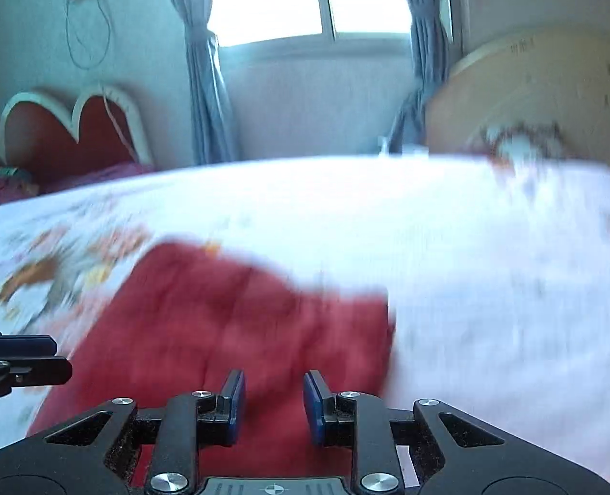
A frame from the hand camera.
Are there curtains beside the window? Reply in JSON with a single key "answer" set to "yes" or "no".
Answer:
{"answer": "yes"}
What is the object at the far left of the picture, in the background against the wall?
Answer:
It is a red heart-shaped headboard with a pale border.
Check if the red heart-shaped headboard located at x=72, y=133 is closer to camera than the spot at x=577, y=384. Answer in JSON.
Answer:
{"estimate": false}
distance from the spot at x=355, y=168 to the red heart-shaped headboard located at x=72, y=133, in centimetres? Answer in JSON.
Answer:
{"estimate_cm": 155.0}
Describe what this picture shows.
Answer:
A black two-fingered gripper is in front of a red cloth lying on a white floral bedspread, with a curtained window and headboards in the background.
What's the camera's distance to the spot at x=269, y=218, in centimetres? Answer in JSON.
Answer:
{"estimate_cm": 49.2}
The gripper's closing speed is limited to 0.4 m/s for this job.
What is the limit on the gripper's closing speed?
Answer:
0.4 m/s
